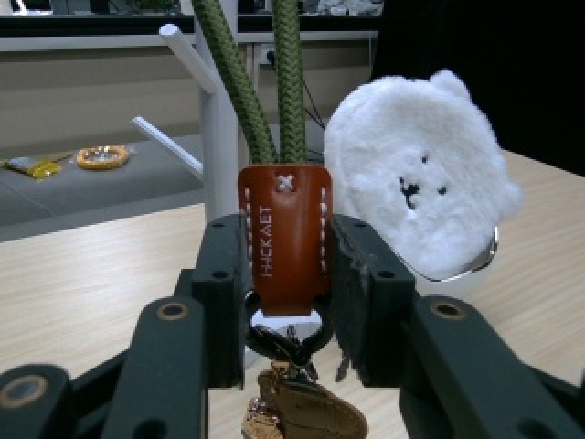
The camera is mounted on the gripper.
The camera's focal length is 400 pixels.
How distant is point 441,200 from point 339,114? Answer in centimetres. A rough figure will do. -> 10 centimetres
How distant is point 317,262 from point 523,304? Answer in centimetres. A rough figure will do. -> 33 centimetres
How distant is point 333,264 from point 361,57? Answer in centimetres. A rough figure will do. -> 180 centimetres
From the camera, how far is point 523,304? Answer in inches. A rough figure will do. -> 14 inches
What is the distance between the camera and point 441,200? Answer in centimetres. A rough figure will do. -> 29 centimetres
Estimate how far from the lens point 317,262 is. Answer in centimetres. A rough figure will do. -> 10 centimetres
